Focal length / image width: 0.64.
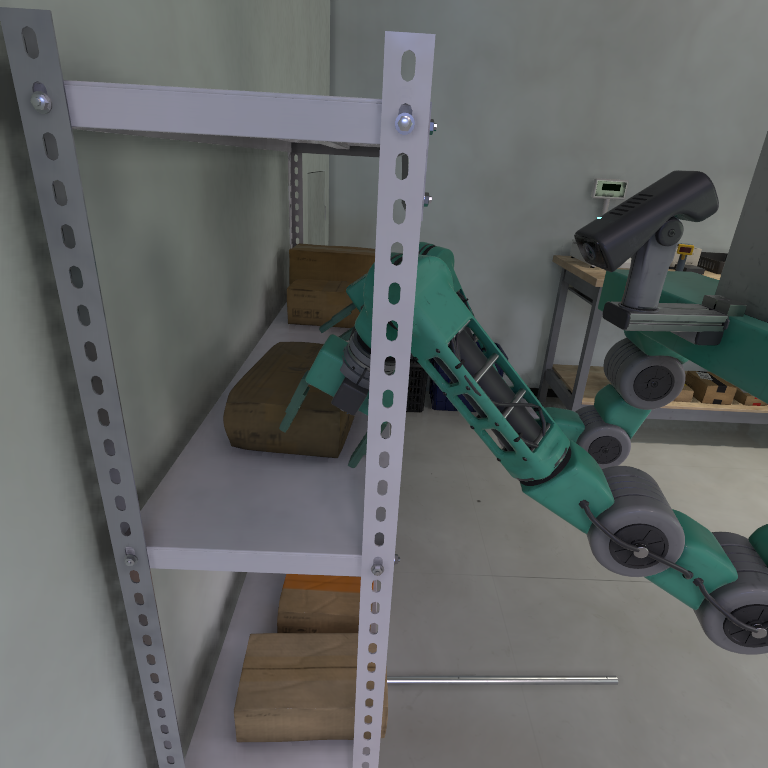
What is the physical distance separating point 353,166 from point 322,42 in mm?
610

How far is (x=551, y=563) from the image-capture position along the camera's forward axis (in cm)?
187.7

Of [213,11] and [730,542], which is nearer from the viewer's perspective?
[730,542]

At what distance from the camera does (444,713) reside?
134.2cm

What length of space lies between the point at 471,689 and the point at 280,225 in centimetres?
143.6

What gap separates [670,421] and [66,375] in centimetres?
326.7

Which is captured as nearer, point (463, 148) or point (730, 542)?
point (730, 542)

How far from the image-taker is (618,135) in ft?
8.707

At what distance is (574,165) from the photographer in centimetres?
271.3

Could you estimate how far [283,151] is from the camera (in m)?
1.347

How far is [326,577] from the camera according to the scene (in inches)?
42.17

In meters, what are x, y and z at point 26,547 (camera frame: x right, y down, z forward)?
(-0.312, 0.143, 0.438)

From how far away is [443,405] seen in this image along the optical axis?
117.56 inches

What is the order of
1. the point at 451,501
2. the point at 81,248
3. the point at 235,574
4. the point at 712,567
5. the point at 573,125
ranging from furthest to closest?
the point at 573,125 → the point at 451,501 → the point at 235,574 → the point at 712,567 → the point at 81,248

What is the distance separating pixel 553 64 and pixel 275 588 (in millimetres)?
2725

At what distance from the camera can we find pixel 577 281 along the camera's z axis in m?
2.679

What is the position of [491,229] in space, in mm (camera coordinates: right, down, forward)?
(610, -877, 2847)

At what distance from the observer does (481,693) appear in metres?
1.399

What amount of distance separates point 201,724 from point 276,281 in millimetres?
1066

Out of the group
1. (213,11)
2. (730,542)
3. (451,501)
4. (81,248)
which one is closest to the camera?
(81,248)

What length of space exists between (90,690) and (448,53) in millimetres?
2860

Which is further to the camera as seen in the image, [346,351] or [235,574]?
[235,574]

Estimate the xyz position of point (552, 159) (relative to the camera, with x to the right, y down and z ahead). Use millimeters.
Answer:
(907, -1208, 2701)
